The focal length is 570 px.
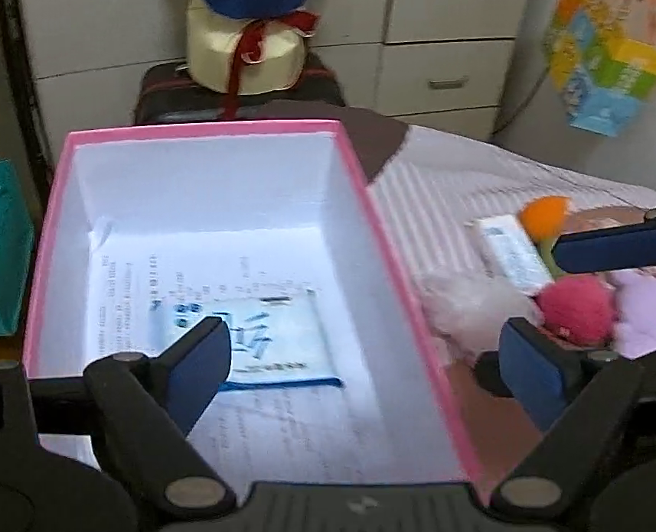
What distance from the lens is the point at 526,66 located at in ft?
4.153

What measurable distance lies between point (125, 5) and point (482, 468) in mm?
914

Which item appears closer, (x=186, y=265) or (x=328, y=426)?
(x=328, y=426)

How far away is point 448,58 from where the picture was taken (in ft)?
3.896

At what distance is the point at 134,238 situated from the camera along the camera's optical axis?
45.6cm

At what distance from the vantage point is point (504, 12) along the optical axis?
1135mm

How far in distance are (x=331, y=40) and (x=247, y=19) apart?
14.00 inches

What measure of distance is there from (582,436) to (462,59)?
125.6 cm

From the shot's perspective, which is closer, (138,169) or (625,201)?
(138,169)

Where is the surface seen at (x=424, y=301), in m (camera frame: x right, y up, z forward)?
(0.074, -0.028, 0.437)

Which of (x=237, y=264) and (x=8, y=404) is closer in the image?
(x=8, y=404)

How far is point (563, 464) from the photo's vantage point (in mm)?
67

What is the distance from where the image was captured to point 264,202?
0.459m

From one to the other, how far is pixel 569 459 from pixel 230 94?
84.1 centimetres

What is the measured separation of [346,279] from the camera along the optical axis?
0.425 meters

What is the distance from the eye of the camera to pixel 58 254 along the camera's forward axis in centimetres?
33.0

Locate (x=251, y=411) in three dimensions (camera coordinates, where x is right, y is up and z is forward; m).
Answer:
(-0.050, -0.096, 0.366)
